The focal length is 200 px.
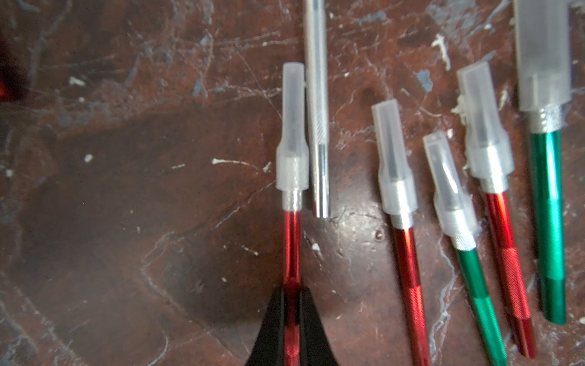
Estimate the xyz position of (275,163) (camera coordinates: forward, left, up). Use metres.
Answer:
(0.084, 0.006, 0.007)

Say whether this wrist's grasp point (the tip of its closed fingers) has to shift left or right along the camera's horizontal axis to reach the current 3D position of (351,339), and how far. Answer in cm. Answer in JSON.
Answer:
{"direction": "right", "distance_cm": 3.1}

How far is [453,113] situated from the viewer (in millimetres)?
83

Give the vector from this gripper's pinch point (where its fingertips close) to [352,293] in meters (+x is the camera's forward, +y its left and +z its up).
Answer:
(0.004, -0.029, 0.000)

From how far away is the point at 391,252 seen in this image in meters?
0.095

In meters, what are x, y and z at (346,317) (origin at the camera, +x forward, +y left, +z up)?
(0.102, -0.028, -0.063)

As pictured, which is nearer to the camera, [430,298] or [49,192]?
[49,192]

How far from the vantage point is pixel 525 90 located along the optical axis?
0.078 meters

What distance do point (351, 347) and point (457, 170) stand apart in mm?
96

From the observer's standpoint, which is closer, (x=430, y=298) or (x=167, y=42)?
(x=167, y=42)

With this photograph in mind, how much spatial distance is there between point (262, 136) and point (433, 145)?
2.51 inches

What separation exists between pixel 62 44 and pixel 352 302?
151mm

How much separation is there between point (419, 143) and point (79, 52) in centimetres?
13.1

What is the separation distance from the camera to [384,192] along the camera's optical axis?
0.081 meters

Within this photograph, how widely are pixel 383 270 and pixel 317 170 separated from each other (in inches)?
2.27

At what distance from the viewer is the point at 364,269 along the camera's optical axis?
9.7 centimetres

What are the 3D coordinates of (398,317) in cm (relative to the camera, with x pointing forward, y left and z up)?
(10.3, -5.4, -6.4)

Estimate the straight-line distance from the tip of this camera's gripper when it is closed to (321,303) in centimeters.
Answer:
1.6

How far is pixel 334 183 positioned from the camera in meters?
0.087

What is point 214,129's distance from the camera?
8.0cm

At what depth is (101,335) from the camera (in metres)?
0.097

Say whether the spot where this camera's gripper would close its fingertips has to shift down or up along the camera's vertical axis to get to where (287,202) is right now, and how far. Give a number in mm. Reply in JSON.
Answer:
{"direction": "up", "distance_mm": 43}

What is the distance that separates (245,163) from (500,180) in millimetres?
101

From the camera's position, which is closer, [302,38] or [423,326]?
[302,38]

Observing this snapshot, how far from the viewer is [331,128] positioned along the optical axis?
3.23 inches
